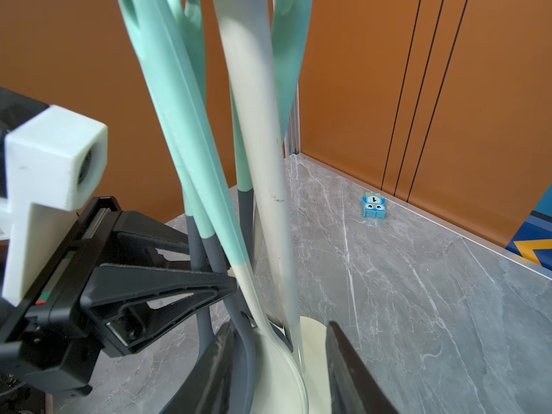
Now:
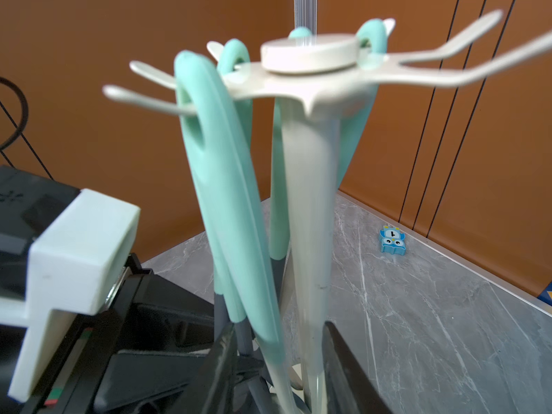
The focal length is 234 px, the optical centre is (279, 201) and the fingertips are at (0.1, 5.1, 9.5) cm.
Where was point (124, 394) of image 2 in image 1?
[107, 295]
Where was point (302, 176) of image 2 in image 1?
[239, 73]
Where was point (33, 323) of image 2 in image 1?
[16, 217]
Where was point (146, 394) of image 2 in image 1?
[127, 297]
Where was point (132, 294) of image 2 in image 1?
[112, 224]
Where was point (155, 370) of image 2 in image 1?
[134, 280]
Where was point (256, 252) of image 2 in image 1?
[202, 142]
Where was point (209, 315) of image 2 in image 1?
[184, 243]
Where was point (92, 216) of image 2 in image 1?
[60, 124]
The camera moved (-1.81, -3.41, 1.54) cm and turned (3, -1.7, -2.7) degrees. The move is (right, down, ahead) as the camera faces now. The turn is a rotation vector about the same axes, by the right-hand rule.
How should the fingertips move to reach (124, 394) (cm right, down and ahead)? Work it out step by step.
In image 1: (107, 295)
Lens distortion: small
With the camera's turn undone = (107, 295) rotated by (-3, 1.7, 2.7) degrees = (109, 299)
Shift in y = 299 − 394 = -95 px
Pixels from centre = 299 − 201 = 98 px
Depth = (focal length × move down − pixels from centre × move ahead) / shift = (234 × (-3.41) − 98 × 1.54) / (-95) = (-797.94 − 150.92) / (-95) = -948.86 / (-95) = 10.0 cm
Right of the camera ≈ -6.6 cm
Down from the camera ≈ 7.7 cm
Offset = (right, down, depth) − fingertips = (-6.6, 7.7, 10.0) − (0.1, 5.1, 9.5) = (-6.7, 2.6, 0.5) cm
If I closed now, would that point be between the fingertips? no
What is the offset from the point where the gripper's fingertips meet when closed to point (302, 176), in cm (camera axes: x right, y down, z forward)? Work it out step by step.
In image 1: (239, 73)
Lens distortion: small, but non-square pixels can throw off triangulation
Estimated depth ≈ 8.1 cm
Right of the camera = (x − centre x) × depth / focal length = (302 − 279) × 8.1 / 234 = 0.8 cm
Down from the camera = (y − centre y) × depth / focal length = (176 − 201) × 8.1 / 234 = -0.9 cm
Offset = (right, down, depth) − fingertips = (0.8, -0.9, 8.1) − (0.1, 5.1, 9.5) = (0.7, -6.0, -1.4) cm
If I closed now, would that point be between the fingertips? no
